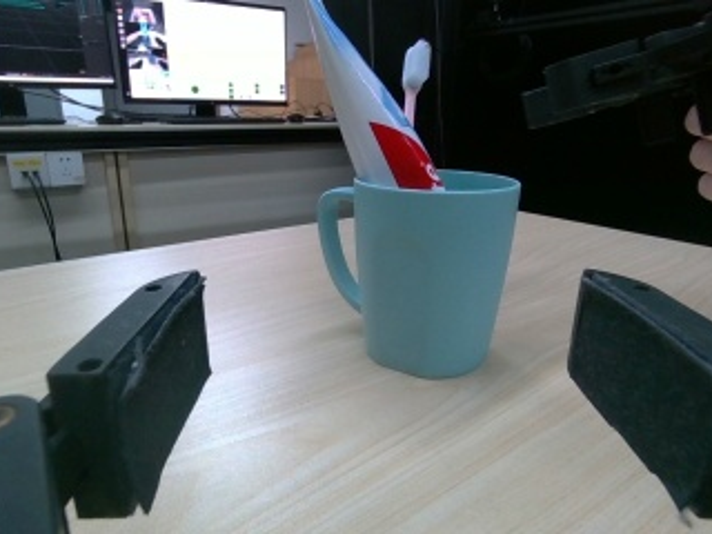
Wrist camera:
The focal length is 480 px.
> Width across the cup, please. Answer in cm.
9.8
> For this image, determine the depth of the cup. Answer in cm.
22.8
